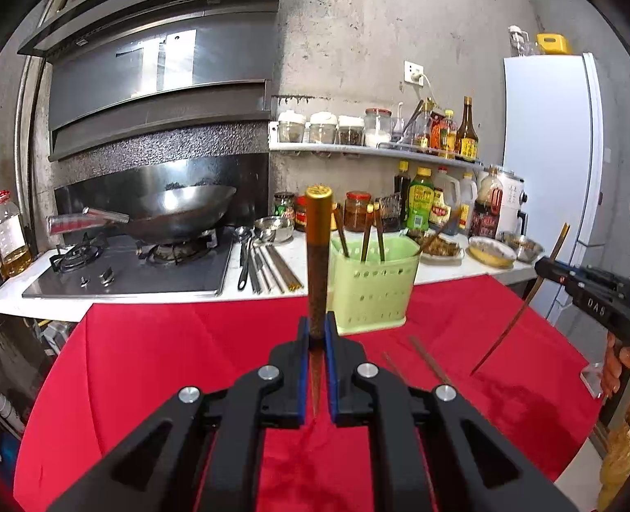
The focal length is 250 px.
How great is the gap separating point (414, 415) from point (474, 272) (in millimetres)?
690

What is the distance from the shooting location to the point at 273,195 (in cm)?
83.9

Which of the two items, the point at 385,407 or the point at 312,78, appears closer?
the point at 385,407

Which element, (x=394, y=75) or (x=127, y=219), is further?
(x=394, y=75)

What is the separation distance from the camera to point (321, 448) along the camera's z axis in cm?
21.5

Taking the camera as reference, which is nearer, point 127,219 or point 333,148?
point 127,219

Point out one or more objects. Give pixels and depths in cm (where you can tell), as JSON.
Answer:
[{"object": "stove", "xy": [125, 273], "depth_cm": 51.1}, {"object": "red cloth", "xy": [158, 355], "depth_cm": 31.1}, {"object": "green holder", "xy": [373, 286], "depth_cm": 36.8}, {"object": "white fridge", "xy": [551, 171]}, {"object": "wok", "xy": [178, 212]}, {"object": "chopstick", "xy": [317, 249], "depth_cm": 7.6}]

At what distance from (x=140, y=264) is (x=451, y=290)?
2.574ft

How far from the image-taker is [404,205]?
2.886ft

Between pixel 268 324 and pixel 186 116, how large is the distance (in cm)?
67.6

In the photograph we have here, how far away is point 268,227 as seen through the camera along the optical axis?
28.68 inches

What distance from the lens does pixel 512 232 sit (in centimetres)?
81.1

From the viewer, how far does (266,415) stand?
0.208 ft

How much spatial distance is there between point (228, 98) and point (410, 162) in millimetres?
672

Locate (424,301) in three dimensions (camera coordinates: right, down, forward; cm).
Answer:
(22.6, 9.3, 48.1)

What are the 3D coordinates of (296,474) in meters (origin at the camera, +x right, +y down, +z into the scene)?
(-0.019, 0.222, 0.185)

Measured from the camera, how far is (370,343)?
37.5 centimetres

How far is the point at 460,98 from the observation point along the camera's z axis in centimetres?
78.5
